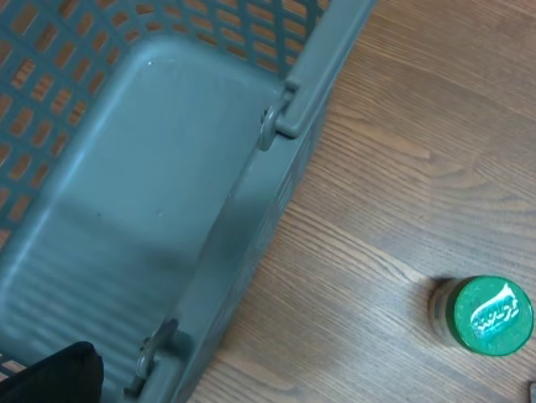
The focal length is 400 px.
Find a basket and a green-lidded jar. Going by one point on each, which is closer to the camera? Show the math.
Basket: at (122, 115), depth ~ 44.3 cm
Green-lidded jar: at (479, 304), depth ~ 32.6 cm
Depths: 32.6 < 44.3
Closer to the camera: green-lidded jar
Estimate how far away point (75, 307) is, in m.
0.405
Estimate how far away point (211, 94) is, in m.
0.446
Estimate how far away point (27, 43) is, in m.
0.325
